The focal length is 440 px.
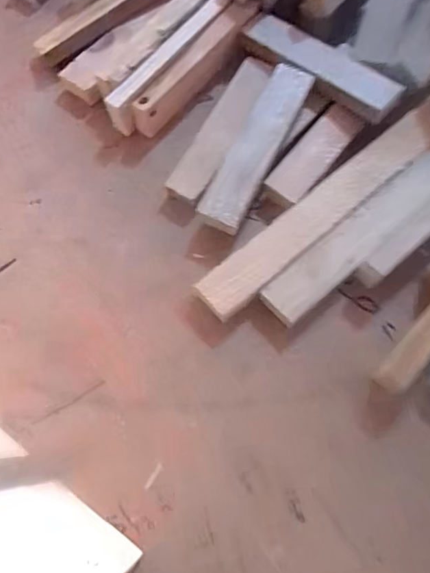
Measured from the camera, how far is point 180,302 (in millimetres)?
367

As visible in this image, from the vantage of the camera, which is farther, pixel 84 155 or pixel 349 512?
pixel 84 155

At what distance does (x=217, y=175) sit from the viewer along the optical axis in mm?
373

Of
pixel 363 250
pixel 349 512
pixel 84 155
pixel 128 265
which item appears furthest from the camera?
pixel 84 155

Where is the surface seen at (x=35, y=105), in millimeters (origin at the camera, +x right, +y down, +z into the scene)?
(-176, -179, 443)

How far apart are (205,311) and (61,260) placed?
0.134 m

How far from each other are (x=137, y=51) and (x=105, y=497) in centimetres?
37.5

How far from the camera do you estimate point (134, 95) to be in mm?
389

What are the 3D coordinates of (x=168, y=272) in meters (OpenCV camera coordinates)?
(-0.039, -0.012, 0.376)

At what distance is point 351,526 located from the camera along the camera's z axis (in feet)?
0.999

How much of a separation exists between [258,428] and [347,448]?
66mm

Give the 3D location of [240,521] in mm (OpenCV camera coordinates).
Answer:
(18, 166, 311)

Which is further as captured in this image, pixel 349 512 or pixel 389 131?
pixel 389 131

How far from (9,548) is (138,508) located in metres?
0.089

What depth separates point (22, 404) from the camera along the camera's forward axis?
350mm

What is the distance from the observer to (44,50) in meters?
0.439

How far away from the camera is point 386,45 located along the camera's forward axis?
0.397m

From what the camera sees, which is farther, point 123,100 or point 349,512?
point 123,100

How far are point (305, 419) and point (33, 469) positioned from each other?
0.203m

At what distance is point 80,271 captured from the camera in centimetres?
38.0

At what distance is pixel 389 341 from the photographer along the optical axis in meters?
0.346

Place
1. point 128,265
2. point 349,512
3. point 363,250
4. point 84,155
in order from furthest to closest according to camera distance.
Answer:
point 84,155 → point 128,265 → point 363,250 → point 349,512

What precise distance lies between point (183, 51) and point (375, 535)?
0.417 m
